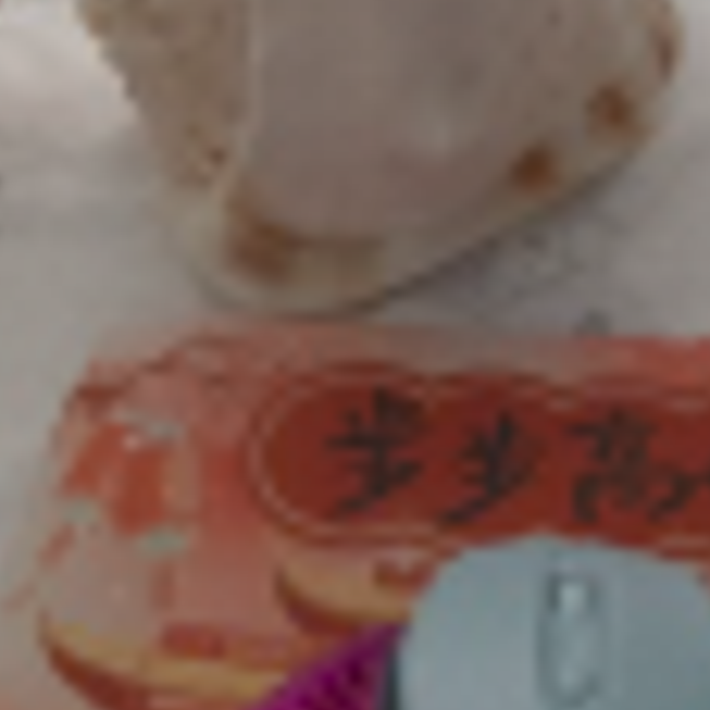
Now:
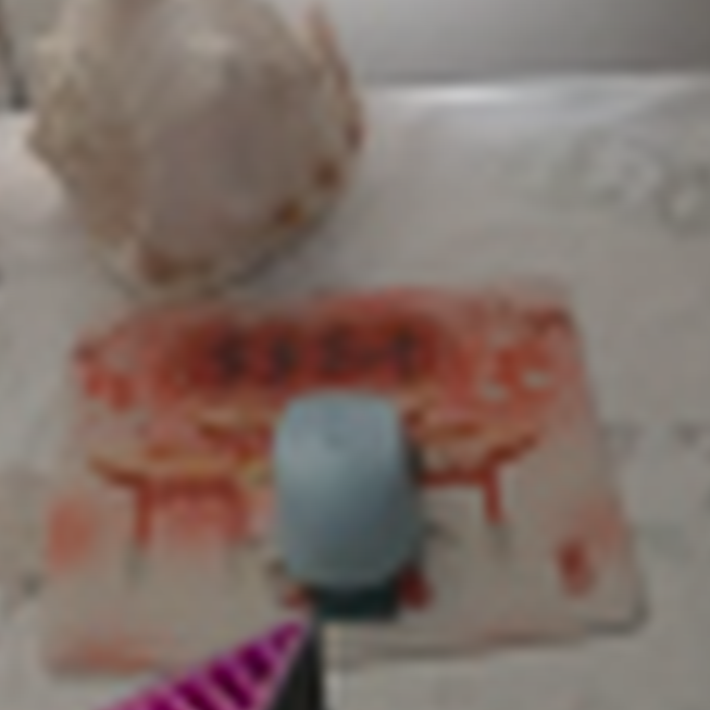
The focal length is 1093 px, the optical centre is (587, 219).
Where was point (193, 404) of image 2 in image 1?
[278, 541]
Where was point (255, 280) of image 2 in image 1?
[457, 289]
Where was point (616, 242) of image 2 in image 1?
out of view
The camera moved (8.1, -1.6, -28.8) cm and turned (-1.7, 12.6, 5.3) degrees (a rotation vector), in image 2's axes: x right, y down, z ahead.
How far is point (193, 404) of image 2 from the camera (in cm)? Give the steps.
In image 1: (278, 541)
Lens distortion: too large to triangulate
Estimated depth: about 49.8 cm
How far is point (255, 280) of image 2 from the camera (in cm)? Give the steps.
In image 1: (457, 289)
Lens distortion: too large to triangulate
Estimated depth: about 56.6 cm
